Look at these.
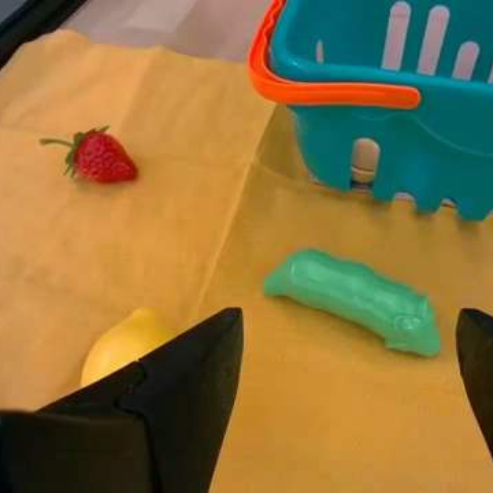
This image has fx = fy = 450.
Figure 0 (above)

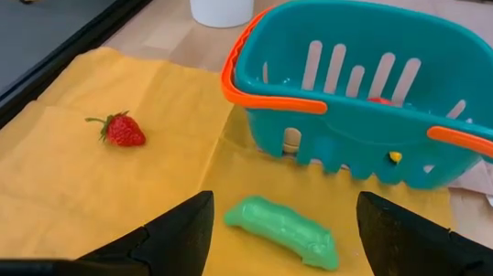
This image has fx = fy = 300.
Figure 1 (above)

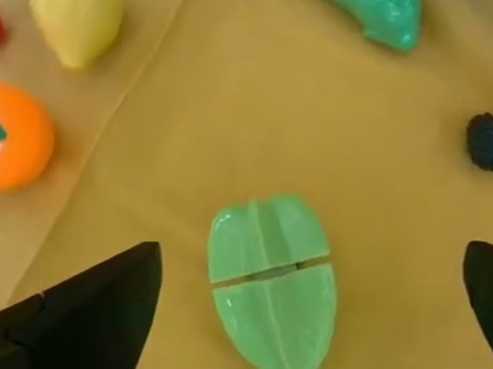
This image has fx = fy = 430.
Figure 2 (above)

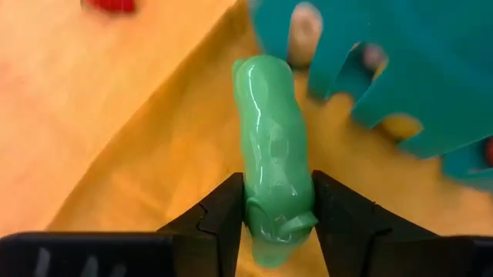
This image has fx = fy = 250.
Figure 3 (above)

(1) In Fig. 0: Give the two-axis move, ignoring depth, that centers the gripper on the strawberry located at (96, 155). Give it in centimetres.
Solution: 13.7 cm to the left; 2.0 cm up
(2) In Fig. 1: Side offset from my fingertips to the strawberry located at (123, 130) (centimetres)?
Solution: 13.6 cm to the left
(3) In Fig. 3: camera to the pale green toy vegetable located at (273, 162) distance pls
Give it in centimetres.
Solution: about 9.2 cm
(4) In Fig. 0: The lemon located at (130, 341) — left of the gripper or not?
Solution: yes
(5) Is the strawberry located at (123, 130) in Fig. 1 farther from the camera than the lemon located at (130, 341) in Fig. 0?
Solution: yes
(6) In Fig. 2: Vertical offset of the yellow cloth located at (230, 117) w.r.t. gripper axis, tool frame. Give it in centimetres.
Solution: 1.4 cm up
